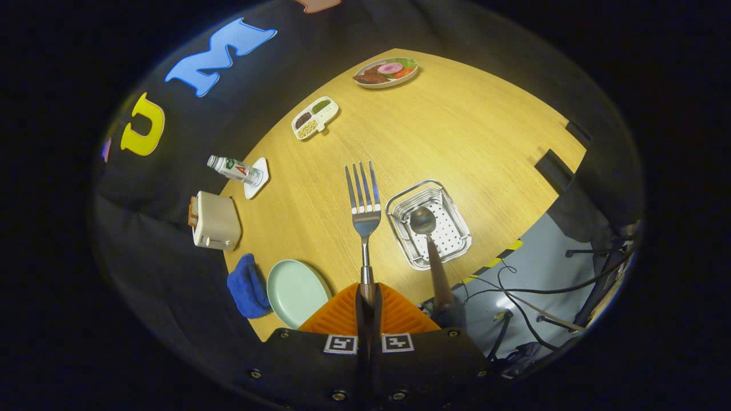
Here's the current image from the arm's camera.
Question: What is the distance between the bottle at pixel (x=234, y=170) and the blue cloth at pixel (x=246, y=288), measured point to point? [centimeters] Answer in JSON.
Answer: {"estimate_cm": 40}

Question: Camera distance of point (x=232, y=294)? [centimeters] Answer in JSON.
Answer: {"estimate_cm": 40}

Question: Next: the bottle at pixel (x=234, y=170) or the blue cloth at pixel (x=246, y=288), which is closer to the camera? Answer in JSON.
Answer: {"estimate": "blue cloth"}

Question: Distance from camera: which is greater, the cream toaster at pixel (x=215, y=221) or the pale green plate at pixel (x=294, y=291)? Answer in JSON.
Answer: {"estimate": "cream toaster"}

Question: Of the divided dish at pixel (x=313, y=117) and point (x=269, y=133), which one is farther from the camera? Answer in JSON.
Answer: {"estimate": "point (x=269, y=133)"}

